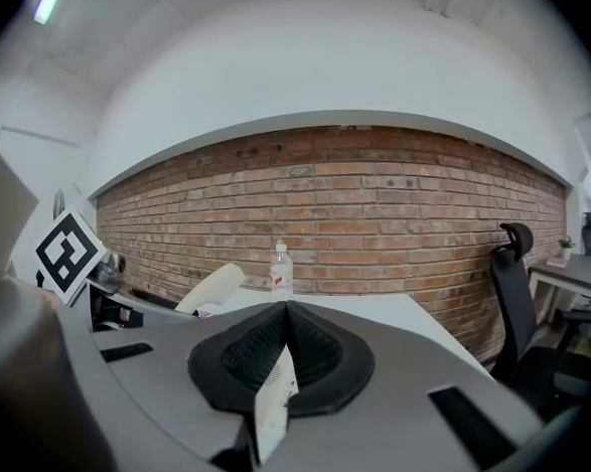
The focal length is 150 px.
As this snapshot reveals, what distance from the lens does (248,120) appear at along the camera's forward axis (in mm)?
461

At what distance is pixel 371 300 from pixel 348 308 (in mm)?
112

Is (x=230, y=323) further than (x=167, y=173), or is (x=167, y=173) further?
(x=167, y=173)

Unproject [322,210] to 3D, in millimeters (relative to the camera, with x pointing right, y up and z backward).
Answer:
(107, 98, -588)

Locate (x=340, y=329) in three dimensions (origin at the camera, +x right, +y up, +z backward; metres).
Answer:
(0.024, -0.050, -0.074)

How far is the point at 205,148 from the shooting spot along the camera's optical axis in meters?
0.66

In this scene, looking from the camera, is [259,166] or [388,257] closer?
[388,257]

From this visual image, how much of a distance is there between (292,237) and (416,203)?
0.53 meters

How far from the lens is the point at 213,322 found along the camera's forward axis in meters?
0.07

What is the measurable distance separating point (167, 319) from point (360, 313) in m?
0.52

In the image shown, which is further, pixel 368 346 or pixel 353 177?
pixel 353 177

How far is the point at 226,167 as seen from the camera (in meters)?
0.64

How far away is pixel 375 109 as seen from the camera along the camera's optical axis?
1.289ft

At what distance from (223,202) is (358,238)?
615mm

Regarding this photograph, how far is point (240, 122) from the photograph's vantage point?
1.531 ft

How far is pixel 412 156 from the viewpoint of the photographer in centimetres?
50.8

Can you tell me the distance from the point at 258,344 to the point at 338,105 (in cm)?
63.2

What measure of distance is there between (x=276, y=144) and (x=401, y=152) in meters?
0.54

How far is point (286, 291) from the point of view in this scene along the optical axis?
46.7cm

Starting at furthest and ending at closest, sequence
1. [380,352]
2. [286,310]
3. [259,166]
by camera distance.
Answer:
[259,166] > [286,310] > [380,352]

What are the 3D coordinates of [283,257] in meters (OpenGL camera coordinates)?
(-0.037, -0.066, -0.471)

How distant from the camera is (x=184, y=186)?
27.31 inches

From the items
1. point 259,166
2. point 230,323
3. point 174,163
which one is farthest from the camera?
point 174,163
